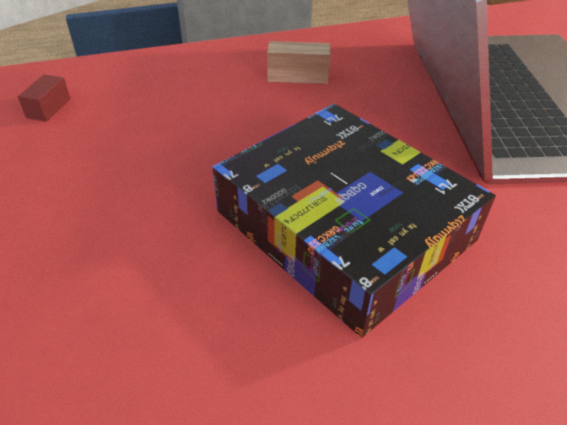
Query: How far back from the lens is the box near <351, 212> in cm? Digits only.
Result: 43.8
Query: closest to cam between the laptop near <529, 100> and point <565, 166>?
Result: point <565, 166>
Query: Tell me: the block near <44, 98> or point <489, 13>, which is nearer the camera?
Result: block near <44, 98>
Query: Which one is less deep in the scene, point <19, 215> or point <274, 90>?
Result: point <19, 215>
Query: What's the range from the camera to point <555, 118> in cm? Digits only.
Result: 62.7
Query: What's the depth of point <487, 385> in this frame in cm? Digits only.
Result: 39.3
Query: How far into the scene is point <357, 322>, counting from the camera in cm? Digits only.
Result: 41.2
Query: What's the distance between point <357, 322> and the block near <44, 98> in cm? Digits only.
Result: 47.2
